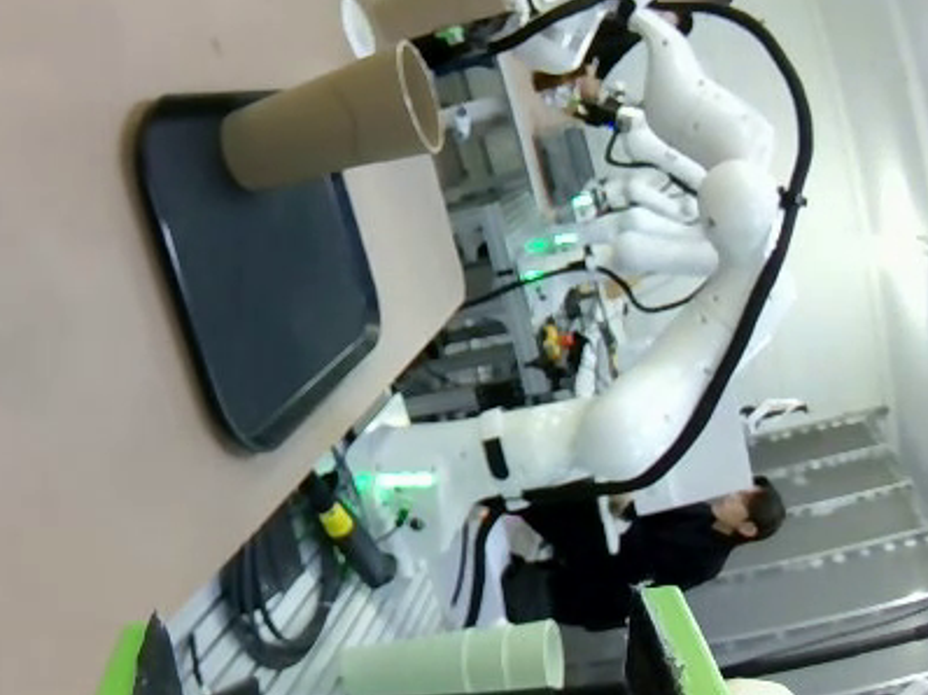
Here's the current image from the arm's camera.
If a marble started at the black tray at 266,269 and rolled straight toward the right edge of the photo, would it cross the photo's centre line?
Yes
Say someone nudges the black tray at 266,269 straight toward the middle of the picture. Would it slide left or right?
Right
